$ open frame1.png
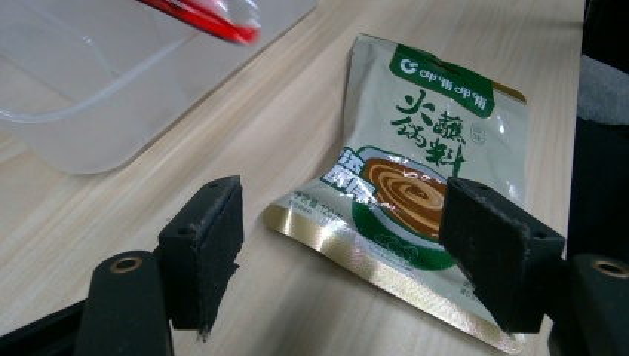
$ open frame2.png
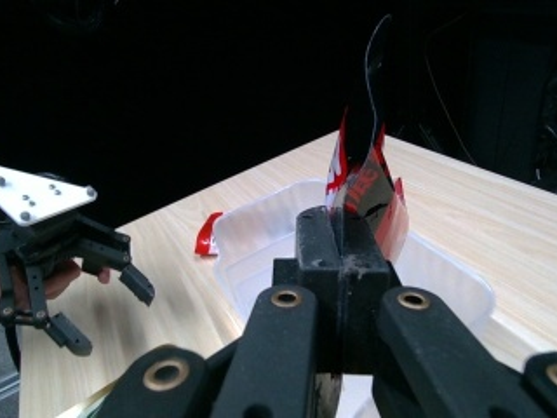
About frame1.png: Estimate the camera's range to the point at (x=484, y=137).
19.6 cm.

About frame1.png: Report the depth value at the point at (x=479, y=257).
I'd estimate 8.4 cm.

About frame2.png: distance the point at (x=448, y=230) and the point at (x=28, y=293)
Around 42.1 cm, point to point.

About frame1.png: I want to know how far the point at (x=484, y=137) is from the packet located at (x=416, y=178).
My estimate is 7.0 cm.

